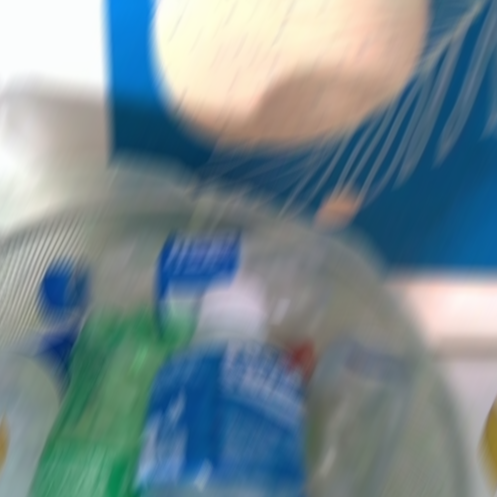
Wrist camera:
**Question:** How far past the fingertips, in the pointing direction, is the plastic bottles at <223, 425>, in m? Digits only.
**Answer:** 0.050

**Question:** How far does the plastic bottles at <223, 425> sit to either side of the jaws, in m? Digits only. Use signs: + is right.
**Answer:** -0.006

